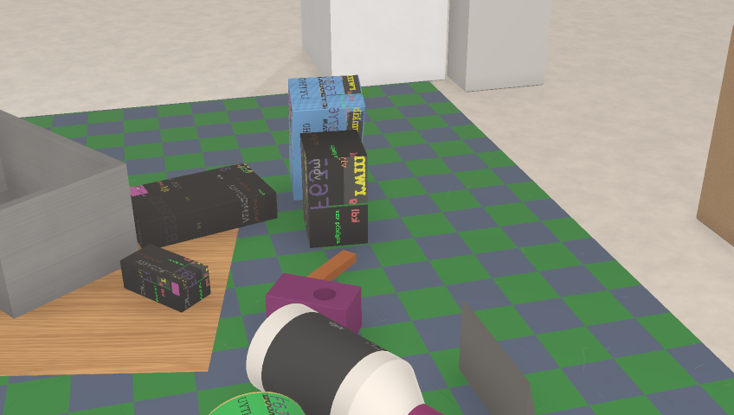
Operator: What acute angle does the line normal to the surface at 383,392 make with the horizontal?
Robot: ~49 degrees.
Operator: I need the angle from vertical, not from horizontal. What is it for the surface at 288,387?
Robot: ~11 degrees.
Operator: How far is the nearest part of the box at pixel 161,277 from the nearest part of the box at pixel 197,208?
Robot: ~1.4 inches.
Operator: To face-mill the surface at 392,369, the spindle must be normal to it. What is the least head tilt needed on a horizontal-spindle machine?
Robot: ~53 degrees.
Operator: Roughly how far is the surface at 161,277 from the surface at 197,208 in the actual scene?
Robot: ~4.4 inches.
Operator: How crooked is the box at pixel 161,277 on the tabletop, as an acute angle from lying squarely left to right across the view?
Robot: ~34 degrees.
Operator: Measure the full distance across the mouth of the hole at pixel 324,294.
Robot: ~0.6 inches.
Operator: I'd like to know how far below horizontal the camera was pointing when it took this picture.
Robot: ~27 degrees.
